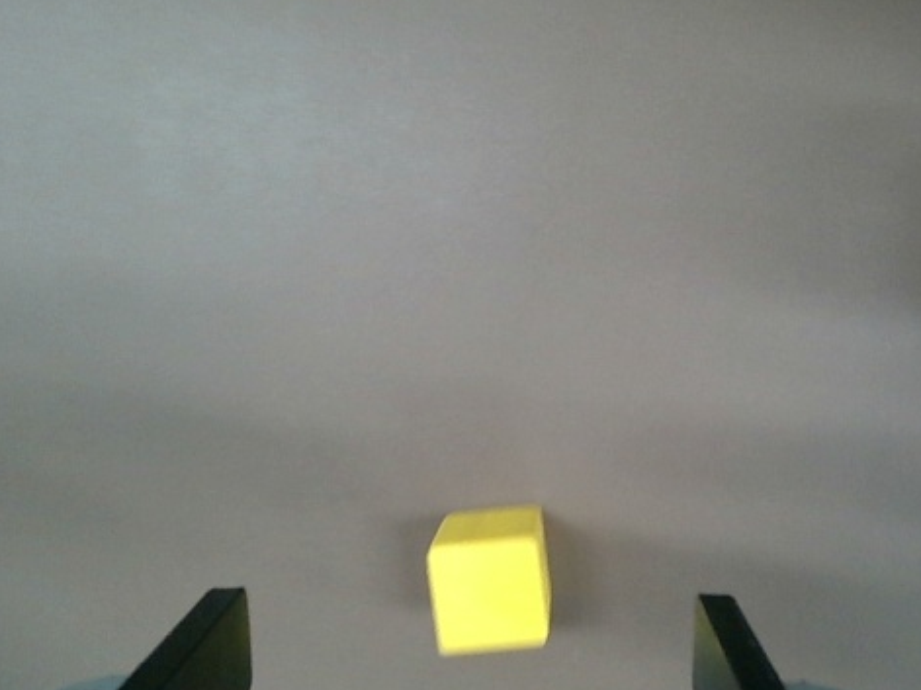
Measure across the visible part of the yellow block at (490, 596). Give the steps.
Physical span ~ 6.8 cm
Edge pixels: (482, 508), (496, 652)
Span in pixels = sqrt((496 - 482)**2 + (652 - 508)**2) = 145 px
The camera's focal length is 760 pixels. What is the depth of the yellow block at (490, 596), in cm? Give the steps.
Depth = focal length * physical span / span in pixels = 760 * 6.8 / 145 = 35.6 cm
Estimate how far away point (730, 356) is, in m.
0.369
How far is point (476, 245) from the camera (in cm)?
37.3
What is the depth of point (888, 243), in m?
0.359
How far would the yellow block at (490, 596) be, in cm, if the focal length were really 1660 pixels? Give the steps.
Depth = focal length * physical span / span in pixels = 1660 * 6.8 / 145 = 77.8 cm
